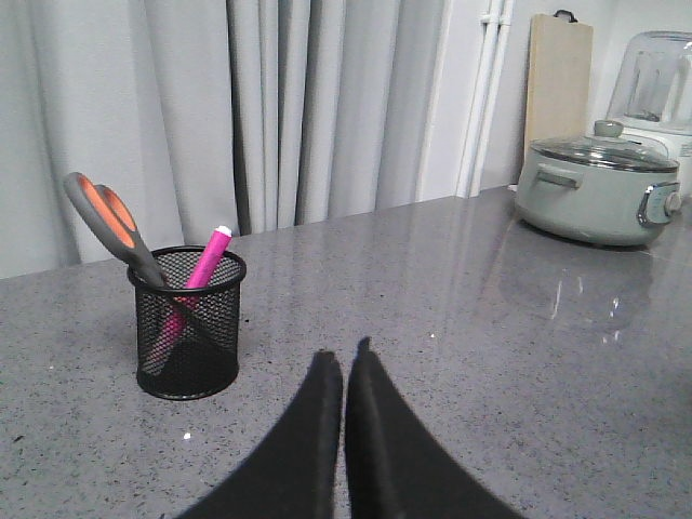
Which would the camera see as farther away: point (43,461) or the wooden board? wooden board
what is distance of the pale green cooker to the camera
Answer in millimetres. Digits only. 804
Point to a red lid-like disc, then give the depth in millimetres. Not in this picture.
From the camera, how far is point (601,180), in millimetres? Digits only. 797
